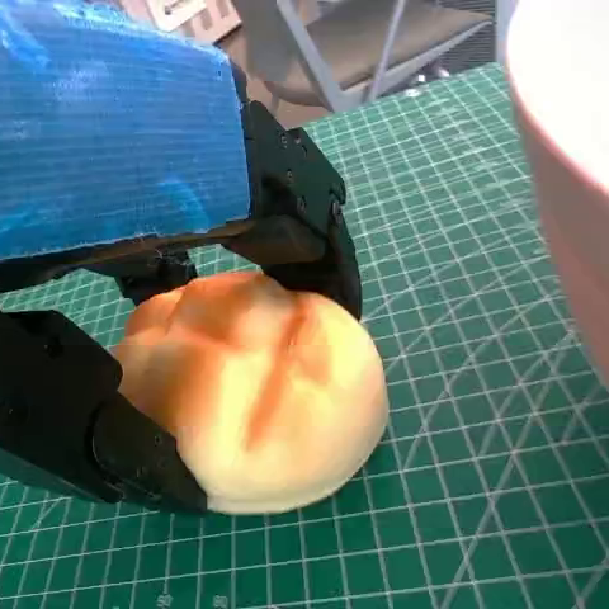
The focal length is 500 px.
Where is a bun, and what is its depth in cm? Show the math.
Position in the image: (253, 387)
Opposite edges: (187, 285), (338, 487)
Apparent size = sqrt((338 - 187)^2 + (487 - 285)^2) = 252 px
Real size: about 6.4 cm
Depth = focal length * real size / apparent size = 500 * 6.4 / 252 = 12.7 cm
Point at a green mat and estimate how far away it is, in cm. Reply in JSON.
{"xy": [475, 508], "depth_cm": 12.3}
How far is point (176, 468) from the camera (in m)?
0.105
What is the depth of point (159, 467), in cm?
10.0
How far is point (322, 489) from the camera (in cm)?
12.5
